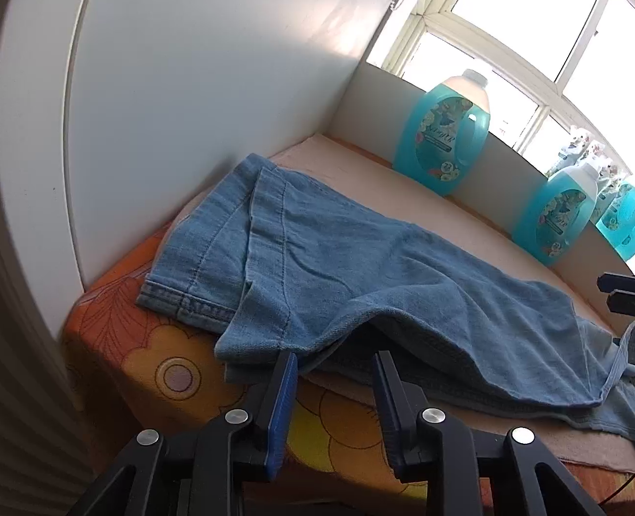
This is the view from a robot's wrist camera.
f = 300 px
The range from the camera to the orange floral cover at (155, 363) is 14 cm.
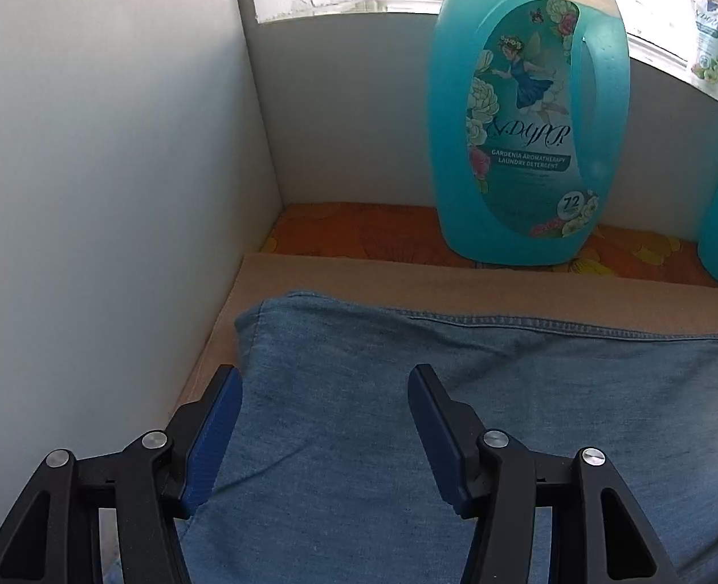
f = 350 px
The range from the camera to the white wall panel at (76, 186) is 13 cm.
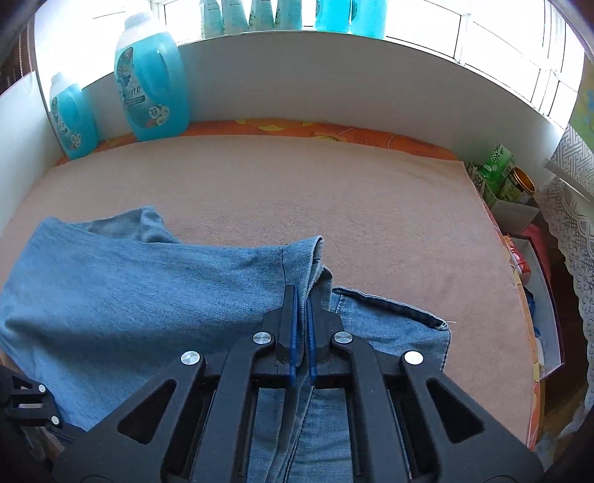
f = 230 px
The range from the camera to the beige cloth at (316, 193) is 26 cm.
